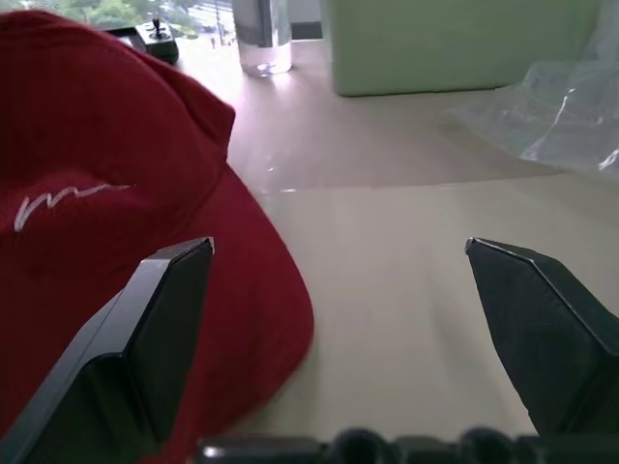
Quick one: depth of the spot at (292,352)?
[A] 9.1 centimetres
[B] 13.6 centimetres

[B] 13.6 centimetres

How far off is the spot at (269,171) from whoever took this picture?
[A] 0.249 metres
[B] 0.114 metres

[A] 0.249 metres

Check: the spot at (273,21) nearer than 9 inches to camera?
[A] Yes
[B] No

[B] No

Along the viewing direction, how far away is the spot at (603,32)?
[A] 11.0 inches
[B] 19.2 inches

[A] 11.0 inches

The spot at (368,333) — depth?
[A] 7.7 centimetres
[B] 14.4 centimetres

[B] 14.4 centimetres

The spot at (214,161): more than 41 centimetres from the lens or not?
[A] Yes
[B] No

[B] No

